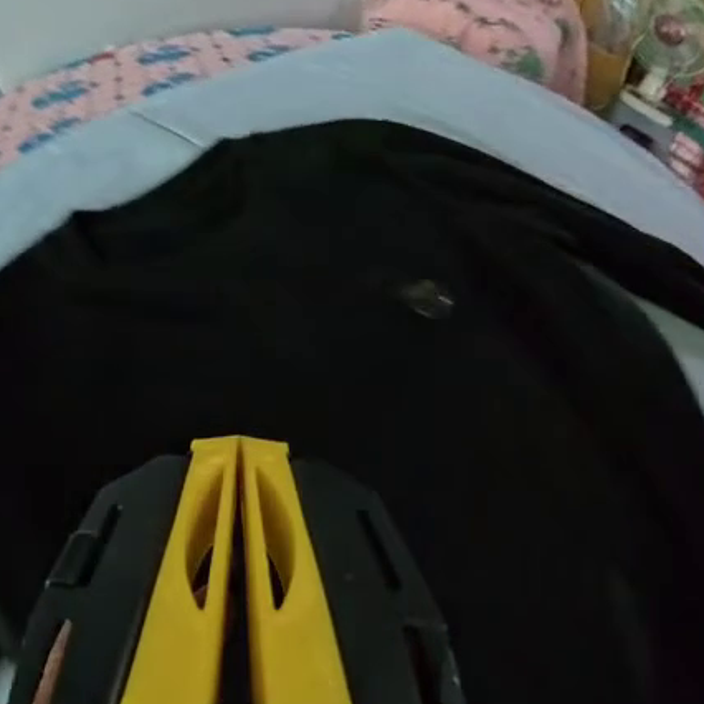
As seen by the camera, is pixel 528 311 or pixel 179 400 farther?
pixel 528 311

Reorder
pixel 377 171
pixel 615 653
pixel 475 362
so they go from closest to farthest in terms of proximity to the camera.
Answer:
1. pixel 615 653
2. pixel 475 362
3. pixel 377 171

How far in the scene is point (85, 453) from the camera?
0.261 m

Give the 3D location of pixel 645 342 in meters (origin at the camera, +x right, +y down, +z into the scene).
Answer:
(0.282, -0.021, 0.417)

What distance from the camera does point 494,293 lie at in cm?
41.5

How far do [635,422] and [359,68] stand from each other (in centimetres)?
66.0

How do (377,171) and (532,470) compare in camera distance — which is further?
(377,171)

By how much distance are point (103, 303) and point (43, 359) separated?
0.223 ft

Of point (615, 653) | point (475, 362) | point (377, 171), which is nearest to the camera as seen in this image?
point (615, 653)

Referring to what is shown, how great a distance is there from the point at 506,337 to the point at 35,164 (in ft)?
1.920

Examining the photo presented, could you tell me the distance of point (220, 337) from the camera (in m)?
0.337

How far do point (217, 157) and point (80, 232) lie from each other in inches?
6.64

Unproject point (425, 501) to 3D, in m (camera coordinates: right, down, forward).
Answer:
(0.049, 0.092, 0.290)

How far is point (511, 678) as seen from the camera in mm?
234

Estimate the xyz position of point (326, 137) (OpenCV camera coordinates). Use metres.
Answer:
(-0.019, -0.246, 0.523)

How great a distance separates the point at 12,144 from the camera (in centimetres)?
55.6

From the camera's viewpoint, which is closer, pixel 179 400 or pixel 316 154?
pixel 179 400

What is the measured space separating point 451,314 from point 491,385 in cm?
6.9

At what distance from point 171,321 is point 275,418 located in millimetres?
115

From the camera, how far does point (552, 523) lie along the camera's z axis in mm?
298

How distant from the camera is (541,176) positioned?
1.834 feet

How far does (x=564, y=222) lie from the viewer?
1.652ft

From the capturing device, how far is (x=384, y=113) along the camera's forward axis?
616 mm
